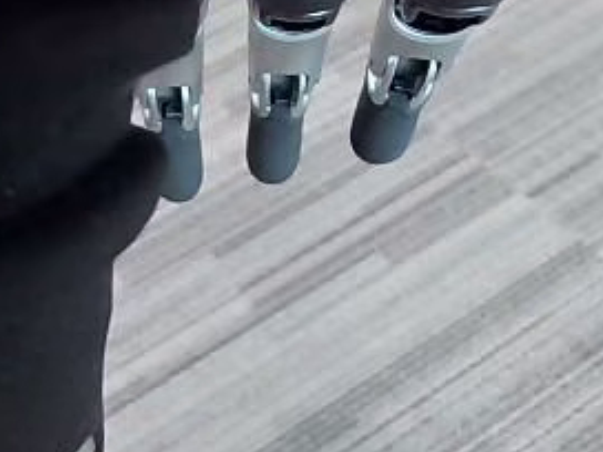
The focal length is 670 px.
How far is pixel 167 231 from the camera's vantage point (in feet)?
2.202

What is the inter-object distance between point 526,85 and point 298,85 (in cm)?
68.8

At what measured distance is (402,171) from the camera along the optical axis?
715mm

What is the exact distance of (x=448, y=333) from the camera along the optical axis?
0.612 meters

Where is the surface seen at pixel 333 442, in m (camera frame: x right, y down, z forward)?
(0.025, 0.175, 0.556)

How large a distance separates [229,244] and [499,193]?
0.274 metres

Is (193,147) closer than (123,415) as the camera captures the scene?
Yes

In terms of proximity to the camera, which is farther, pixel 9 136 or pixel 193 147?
pixel 193 147

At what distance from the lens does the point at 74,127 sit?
0.188 feet

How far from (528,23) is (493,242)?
31.9 cm

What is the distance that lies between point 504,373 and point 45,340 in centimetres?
57.0

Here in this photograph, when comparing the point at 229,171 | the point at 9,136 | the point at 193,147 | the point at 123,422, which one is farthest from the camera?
the point at 229,171

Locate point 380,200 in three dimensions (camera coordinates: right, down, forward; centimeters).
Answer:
(7.8, -2.6, 69.4)

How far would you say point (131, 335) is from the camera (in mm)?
605

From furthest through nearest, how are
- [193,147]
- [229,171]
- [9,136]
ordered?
[229,171] → [193,147] → [9,136]

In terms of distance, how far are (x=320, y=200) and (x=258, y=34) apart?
57.2 centimetres

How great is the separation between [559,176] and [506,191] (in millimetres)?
57

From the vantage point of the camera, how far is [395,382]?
58.5 centimetres

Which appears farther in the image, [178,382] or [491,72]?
[491,72]

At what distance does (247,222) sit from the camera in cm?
67.8

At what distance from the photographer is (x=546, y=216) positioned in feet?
2.245

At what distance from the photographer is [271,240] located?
0.666 meters

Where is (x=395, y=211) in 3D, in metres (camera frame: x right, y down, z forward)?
(0.092, -0.015, 0.687)
